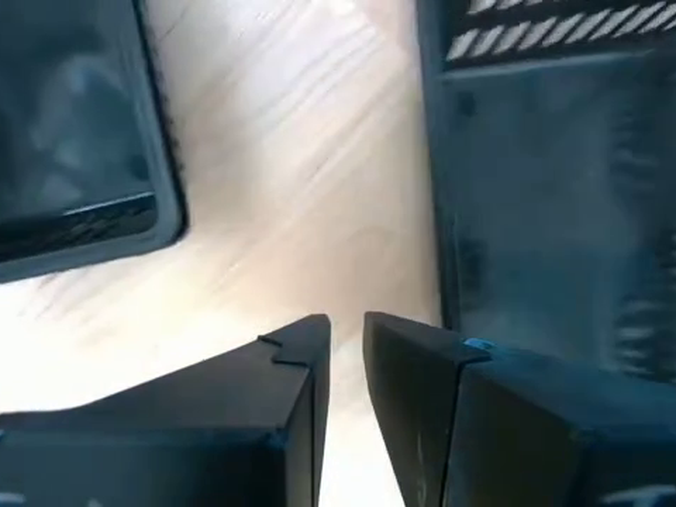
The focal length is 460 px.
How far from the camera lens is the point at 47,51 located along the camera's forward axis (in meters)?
0.165

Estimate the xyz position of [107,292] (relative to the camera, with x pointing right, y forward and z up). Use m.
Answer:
(-0.096, 0.183, -0.016)

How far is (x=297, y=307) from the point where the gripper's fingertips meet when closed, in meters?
0.087

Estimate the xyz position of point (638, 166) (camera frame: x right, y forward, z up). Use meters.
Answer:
(0.119, 0.191, 0.034)

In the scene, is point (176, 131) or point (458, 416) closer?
point (458, 416)

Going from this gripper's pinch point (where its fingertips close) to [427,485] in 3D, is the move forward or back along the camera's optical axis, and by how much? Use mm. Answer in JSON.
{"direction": "back", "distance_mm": 46}

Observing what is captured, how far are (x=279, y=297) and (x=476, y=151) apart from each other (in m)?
0.099

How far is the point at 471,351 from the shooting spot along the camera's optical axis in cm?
6.9

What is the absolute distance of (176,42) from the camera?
0.176m

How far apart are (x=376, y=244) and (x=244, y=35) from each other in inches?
3.93

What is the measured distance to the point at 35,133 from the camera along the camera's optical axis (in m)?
0.167

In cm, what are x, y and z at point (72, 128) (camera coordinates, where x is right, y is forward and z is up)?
(-10.4, 16.9, 4.9)

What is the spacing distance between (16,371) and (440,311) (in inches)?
7.21

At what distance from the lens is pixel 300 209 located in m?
0.190

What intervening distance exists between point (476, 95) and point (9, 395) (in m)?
0.230

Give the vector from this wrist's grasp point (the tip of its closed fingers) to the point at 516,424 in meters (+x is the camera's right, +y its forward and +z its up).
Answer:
(0.019, -0.059, 0.002)

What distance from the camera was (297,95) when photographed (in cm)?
18.4

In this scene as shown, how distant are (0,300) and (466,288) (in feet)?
0.634

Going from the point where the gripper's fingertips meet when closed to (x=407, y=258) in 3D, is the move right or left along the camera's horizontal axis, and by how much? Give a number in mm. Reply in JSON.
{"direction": "right", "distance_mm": 29}

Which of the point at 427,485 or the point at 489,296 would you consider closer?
the point at 427,485

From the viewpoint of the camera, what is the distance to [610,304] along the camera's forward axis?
0.647 ft

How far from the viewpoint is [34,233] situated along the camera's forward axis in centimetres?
16.1

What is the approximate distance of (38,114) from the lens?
167 millimetres

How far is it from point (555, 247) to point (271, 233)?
0.117 m

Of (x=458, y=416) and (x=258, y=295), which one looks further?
(x=258, y=295)
